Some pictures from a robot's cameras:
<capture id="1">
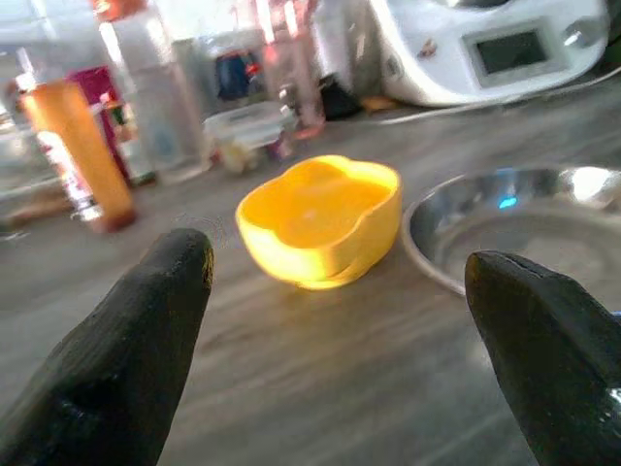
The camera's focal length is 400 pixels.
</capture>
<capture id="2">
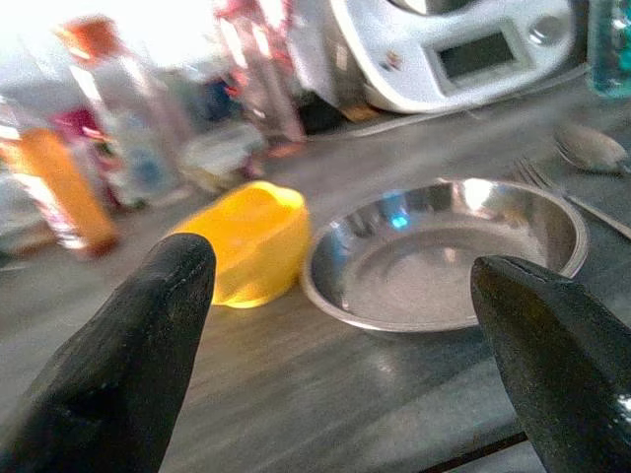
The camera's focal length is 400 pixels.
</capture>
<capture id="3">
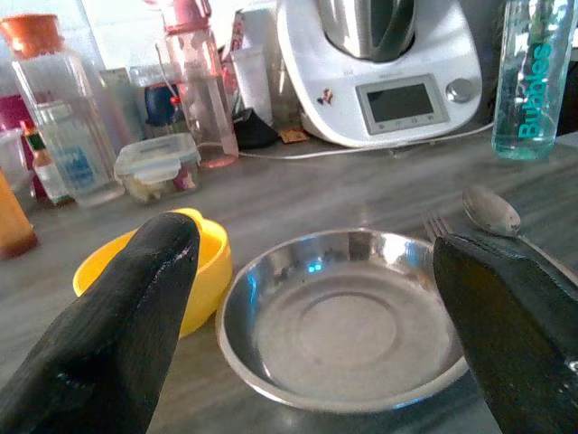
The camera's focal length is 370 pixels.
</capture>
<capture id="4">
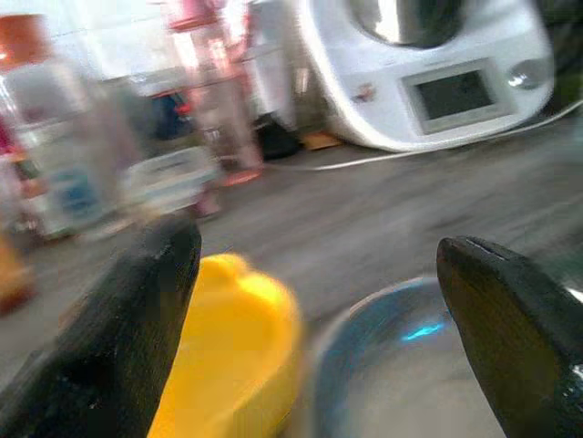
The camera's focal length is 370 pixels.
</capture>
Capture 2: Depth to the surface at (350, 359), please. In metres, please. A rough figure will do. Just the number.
0.22
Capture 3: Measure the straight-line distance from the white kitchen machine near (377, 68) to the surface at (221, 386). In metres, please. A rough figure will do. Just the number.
0.51
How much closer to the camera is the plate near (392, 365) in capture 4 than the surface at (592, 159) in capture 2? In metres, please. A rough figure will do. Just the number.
0.12
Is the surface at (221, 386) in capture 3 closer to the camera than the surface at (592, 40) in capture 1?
Yes.
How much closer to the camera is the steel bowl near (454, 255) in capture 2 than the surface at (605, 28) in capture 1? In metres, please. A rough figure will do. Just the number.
0.26
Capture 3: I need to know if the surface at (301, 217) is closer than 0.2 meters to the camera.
No.
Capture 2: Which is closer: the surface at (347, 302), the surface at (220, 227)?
surface at (347, 302)
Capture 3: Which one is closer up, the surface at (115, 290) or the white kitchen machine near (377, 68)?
surface at (115, 290)
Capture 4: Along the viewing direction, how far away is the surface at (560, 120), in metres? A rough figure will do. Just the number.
0.49
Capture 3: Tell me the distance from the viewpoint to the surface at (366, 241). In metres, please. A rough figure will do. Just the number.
0.29
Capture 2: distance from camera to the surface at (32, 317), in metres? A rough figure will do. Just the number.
0.39
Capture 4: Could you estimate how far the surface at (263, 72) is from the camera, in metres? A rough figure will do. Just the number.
0.59
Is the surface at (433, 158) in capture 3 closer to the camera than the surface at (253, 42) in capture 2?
Yes.
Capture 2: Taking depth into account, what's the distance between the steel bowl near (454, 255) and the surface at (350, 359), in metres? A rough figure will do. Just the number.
0.10
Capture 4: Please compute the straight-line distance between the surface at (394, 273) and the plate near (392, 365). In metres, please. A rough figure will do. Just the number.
0.09
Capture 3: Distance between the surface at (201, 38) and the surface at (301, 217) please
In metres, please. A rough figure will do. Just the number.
0.34
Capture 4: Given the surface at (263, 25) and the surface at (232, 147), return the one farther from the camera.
surface at (263, 25)
